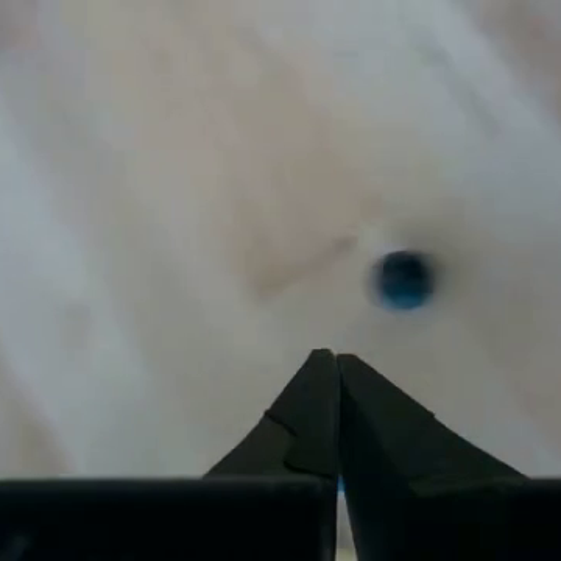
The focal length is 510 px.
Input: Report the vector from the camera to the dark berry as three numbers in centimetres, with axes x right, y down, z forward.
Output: [2.9, -0.1, 12.7]
